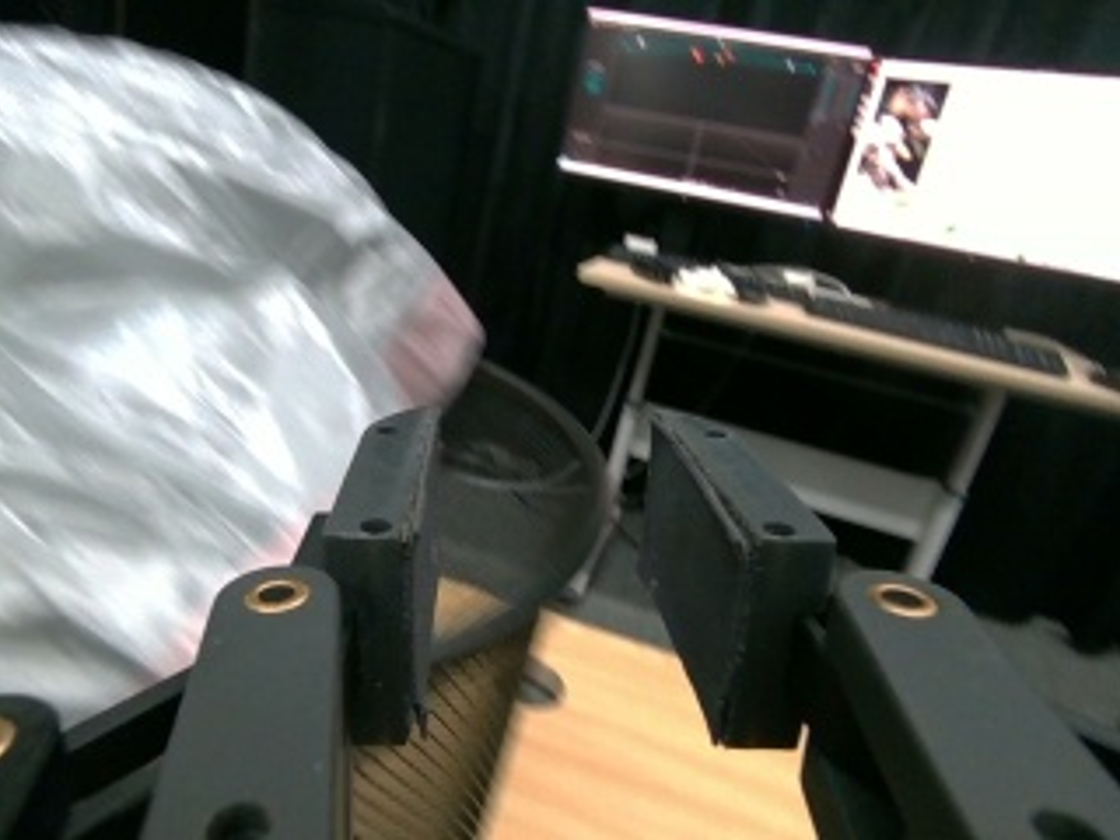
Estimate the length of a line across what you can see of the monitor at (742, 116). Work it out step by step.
Physical span ≈ 59.7 cm
Opposite edges: (572, 88), (848, 134)
Span in pixels = √((848 - 572)² + (134 - 88)²) = 280 px
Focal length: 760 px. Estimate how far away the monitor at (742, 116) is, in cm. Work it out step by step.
Depth = focal length · physical span / span in pixels = 760 · 59.7 / 280 = 162.0 cm
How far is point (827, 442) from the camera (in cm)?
187.6
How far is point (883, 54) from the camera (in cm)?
169.7
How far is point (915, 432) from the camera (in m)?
1.783
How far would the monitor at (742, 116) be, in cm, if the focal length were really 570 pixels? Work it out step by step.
Depth = focal length · physical span / span in pixels = 570 · 59.7 / 280 = 121.5 cm
